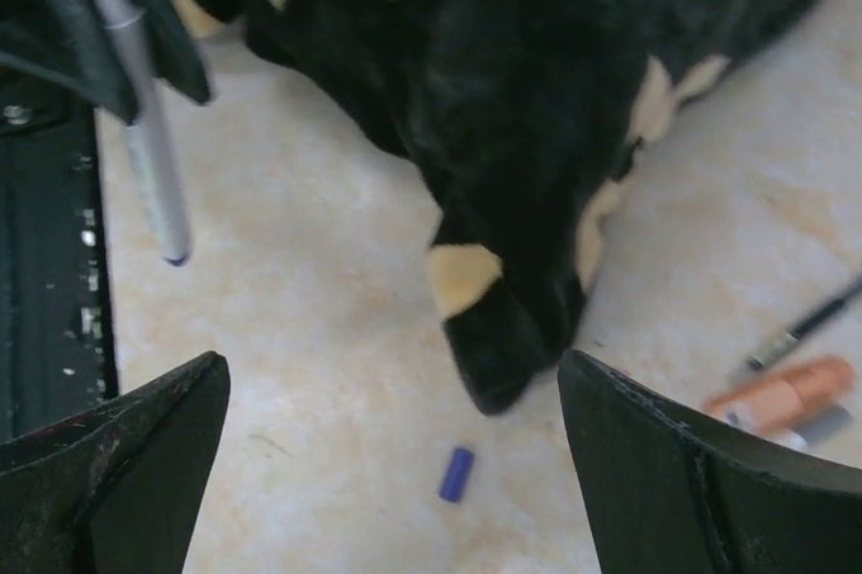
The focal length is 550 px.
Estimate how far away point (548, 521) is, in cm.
31.3
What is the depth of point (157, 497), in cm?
10.5
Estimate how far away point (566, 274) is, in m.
0.28
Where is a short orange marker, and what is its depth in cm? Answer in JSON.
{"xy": [790, 394], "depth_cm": 30.3}
